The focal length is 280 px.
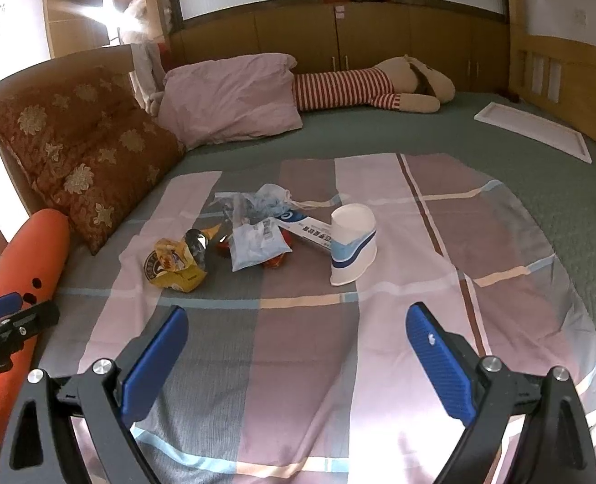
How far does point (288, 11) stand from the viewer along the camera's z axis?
990mm

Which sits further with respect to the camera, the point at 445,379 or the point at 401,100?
the point at 401,100

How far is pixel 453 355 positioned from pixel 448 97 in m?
1.182

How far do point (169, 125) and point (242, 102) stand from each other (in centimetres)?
25.2

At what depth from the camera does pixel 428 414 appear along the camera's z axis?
212 mm

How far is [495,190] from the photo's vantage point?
434 mm

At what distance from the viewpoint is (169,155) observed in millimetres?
695

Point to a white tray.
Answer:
[536, 129]

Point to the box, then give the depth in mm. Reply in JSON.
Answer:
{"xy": [308, 227], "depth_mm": 418}

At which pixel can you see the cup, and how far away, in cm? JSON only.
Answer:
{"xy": [353, 246], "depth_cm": 32.2}

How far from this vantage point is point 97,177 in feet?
1.567

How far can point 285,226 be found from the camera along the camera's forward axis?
428 millimetres

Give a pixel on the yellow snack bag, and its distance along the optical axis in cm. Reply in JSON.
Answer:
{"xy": [176, 264], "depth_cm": 36.6}

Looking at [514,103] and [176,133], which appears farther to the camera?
[514,103]

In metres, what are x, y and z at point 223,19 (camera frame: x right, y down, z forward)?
(-0.362, -1.066, 1.005)

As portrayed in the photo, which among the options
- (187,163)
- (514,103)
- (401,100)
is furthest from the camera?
(514,103)

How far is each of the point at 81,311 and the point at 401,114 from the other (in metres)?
1.043

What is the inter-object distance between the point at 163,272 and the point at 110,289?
124 millimetres

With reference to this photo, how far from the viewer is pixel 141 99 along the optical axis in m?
0.929

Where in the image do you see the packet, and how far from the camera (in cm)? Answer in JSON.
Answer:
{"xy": [258, 243], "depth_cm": 36.4}

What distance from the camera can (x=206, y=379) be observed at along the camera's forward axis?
27.1cm

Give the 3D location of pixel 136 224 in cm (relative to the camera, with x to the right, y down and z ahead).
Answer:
(-34.4, -3.5, 52.7)
